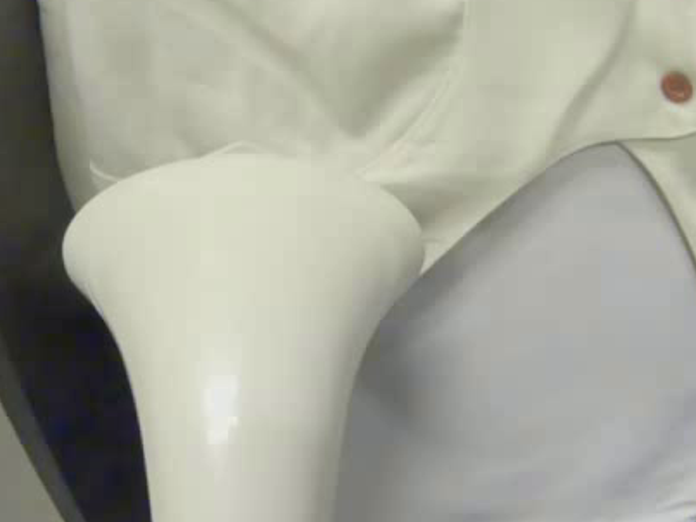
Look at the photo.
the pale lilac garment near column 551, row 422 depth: 10 in
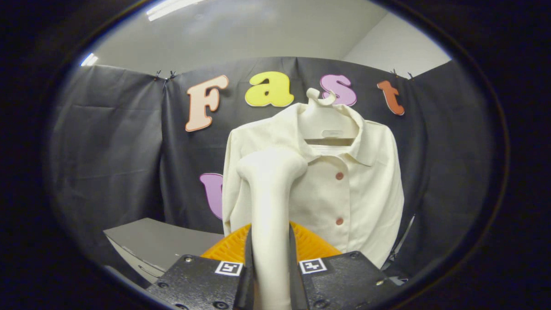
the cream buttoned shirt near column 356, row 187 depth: 10 in
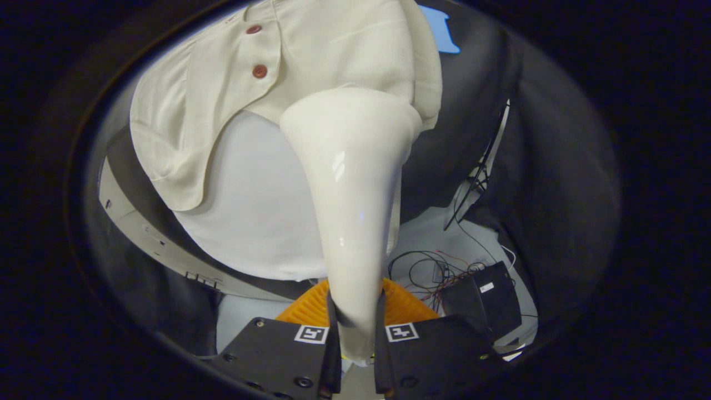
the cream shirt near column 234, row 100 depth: 4 in
